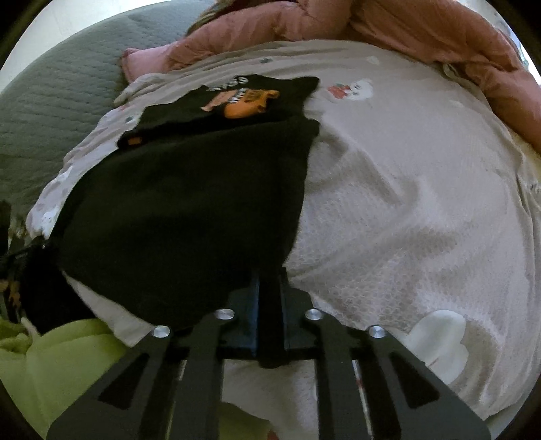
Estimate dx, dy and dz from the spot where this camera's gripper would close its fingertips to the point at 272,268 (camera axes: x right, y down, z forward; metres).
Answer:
(0.001, -0.010, -0.013)

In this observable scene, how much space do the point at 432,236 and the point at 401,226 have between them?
0.025 meters

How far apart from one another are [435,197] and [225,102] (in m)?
0.314

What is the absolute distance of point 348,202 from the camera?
143mm

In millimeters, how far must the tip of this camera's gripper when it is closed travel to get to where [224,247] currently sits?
37

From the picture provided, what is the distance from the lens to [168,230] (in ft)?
0.507

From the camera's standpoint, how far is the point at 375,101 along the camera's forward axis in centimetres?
24.5

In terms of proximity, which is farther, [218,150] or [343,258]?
[218,150]

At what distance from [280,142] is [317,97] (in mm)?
187

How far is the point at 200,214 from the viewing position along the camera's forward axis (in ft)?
0.496

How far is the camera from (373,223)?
0.127 metres

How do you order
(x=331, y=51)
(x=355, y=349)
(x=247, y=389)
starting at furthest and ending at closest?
(x=331, y=51)
(x=247, y=389)
(x=355, y=349)

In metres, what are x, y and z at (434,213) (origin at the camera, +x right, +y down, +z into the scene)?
(0.123, -0.007, 0.118)

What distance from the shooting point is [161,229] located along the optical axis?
15.6 centimetres

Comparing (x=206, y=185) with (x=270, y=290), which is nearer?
(x=270, y=290)

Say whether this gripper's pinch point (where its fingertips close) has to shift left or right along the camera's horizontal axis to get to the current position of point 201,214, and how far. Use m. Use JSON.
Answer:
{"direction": "left", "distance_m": 0.052}

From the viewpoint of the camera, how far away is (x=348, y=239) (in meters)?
0.127

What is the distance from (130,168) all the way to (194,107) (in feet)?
0.563

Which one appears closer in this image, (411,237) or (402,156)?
(411,237)

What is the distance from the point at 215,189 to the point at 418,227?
0.154 meters

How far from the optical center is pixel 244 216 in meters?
0.142

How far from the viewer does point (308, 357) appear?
0.211 ft

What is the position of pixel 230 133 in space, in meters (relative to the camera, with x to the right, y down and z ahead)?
(-0.036, -0.085, 0.182)

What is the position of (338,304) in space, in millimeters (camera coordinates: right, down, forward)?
(40, 47, 108)

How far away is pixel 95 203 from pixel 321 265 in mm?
300

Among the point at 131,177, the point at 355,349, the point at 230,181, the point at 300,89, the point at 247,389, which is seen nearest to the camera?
the point at 355,349

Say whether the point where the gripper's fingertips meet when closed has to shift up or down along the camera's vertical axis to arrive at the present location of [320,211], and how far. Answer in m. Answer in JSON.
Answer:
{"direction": "up", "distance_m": 0.044}
